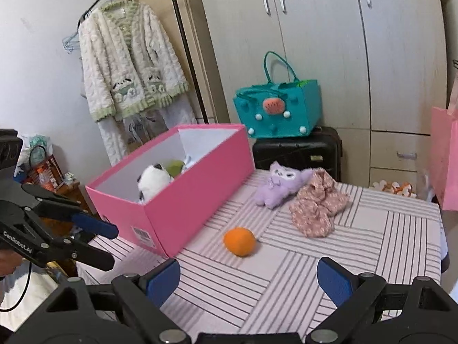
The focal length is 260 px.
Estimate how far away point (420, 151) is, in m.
0.94
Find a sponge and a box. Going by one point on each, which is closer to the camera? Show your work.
Sponge: at (239, 241), depth ≈ 35.4 cm
Box: at (188, 206), depth ≈ 40.4 cm
Compare the depths: 35.4 < 40.4
Closer: sponge
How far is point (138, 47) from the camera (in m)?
1.05
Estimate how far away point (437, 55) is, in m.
0.67
